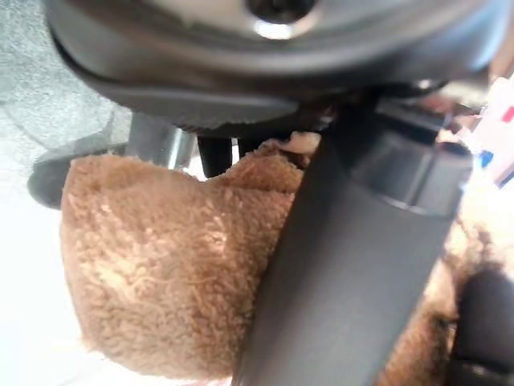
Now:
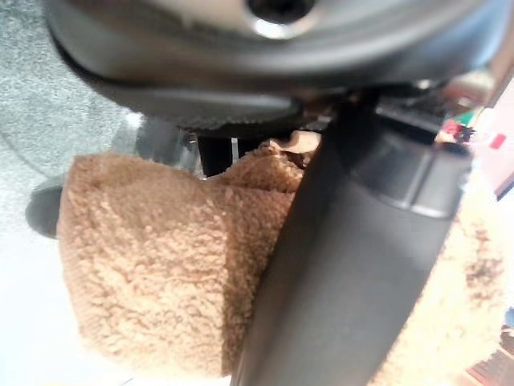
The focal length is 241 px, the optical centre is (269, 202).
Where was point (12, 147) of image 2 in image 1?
[10, 116]
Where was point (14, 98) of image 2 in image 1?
[8, 63]
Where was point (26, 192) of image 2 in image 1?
[27, 164]
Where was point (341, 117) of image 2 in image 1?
on the gripper
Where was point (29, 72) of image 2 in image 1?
[24, 37]
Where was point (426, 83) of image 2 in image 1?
on the gripper
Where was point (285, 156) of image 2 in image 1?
moved
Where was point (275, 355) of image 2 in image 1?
moved
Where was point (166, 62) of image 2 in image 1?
on the gripper
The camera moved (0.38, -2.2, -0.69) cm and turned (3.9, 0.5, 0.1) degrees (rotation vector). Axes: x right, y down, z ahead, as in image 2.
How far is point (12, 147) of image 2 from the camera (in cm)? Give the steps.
In image 1: (10, 116)
Lens distortion: too large to triangulate
Estimated depth ≈ 41.5 cm
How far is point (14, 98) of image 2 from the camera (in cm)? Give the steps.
In image 1: (8, 63)
Lens distortion: too large to triangulate
Estimated depth ≈ 38.9 cm
